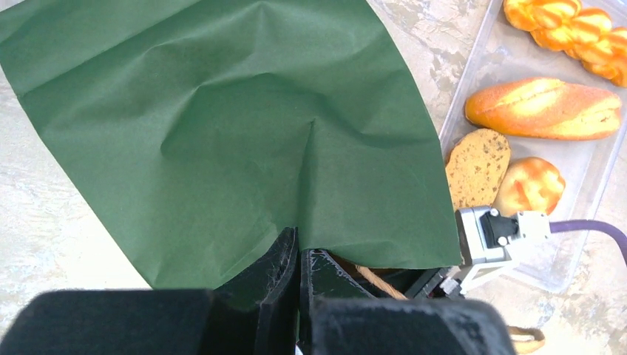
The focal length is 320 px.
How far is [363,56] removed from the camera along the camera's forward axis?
0.20 metres

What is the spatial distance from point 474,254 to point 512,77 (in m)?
0.28

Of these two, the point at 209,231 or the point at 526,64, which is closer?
the point at 209,231

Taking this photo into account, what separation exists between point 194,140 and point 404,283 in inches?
6.66

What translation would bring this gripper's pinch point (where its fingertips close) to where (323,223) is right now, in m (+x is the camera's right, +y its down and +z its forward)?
(0.010, -0.006, -0.017)

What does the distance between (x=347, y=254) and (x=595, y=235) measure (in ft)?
1.57

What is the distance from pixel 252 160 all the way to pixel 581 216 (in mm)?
458

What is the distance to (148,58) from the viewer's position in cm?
23.6

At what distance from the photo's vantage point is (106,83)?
0.24 m

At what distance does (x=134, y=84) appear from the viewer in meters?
0.24

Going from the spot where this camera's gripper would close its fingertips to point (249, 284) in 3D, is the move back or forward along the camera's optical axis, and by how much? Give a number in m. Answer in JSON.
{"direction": "back", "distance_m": 0.067}

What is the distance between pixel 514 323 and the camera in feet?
1.35

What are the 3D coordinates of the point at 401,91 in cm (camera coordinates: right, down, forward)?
(4.7, -5.1, 18.0)

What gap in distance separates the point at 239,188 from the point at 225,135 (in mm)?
41

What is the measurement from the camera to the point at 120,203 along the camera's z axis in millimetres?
219

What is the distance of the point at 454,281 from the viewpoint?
190 mm

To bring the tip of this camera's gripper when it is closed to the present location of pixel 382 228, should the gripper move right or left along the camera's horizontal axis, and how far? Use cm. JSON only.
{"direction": "right", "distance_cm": 3.5}

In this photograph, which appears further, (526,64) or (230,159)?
(526,64)

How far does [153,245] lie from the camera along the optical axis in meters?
0.20

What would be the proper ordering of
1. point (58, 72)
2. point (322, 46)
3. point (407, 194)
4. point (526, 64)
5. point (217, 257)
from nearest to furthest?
point (407, 194) → point (217, 257) → point (322, 46) → point (58, 72) → point (526, 64)

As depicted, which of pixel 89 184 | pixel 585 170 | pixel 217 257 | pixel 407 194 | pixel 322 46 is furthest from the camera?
pixel 585 170

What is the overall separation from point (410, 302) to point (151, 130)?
241mm

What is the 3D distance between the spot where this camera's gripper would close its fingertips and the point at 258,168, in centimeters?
6.7

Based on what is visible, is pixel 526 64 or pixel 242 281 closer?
pixel 242 281

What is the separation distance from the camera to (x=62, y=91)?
0.25m

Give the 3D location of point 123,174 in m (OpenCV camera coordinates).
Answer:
(-0.137, -0.004, 0.223)

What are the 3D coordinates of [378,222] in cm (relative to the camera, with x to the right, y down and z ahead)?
(2.6, 1.8, 13.6)
